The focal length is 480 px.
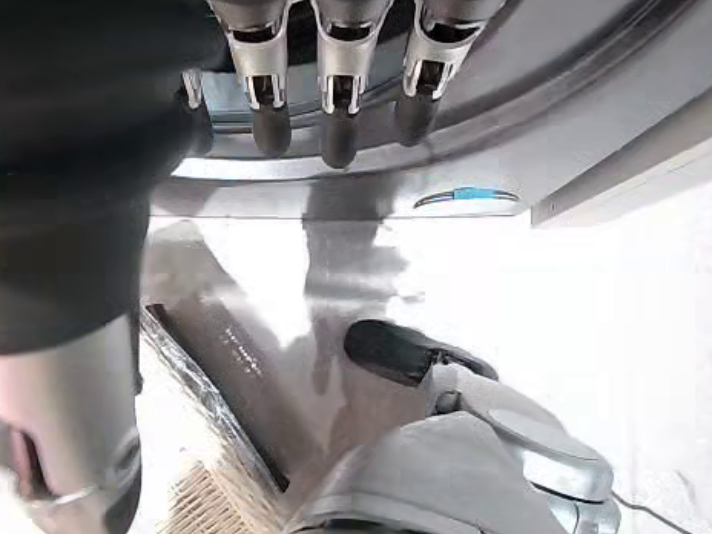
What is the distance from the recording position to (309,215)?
0.571m

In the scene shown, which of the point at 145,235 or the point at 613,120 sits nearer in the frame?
the point at 145,235

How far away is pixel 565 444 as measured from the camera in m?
0.313

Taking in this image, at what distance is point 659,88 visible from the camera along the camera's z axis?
0.276 m

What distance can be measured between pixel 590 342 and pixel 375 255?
25.3cm

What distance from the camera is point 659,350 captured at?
0.585 metres

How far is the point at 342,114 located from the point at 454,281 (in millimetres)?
452

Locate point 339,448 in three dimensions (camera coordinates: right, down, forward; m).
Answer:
(-0.020, 0.216, 0.579)

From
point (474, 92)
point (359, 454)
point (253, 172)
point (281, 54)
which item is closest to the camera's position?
point (281, 54)

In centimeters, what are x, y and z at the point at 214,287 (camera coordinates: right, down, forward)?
(-18.1, 2.7, 60.0)

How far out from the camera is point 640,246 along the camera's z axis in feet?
1.955

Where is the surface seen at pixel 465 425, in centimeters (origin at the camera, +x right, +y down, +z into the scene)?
(5.5, 8.2, 26.2)

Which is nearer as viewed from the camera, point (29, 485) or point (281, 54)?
point (29, 485)

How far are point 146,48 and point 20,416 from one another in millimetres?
50

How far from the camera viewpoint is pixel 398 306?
594 millimetres

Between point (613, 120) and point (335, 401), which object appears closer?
point (613, 120)

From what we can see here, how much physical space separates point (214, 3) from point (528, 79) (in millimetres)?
211

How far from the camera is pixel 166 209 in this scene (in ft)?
1.861

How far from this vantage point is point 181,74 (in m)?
0.059

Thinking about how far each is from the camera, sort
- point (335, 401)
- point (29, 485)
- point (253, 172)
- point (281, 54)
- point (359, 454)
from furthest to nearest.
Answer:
point (335, 401) > point (253, 172) > point (359, 454) > point (281, 54) > point (29, 485)

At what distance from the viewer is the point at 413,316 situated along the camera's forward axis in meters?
0.592

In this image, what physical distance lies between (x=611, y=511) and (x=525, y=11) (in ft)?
0.909

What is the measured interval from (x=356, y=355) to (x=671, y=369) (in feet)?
1.097
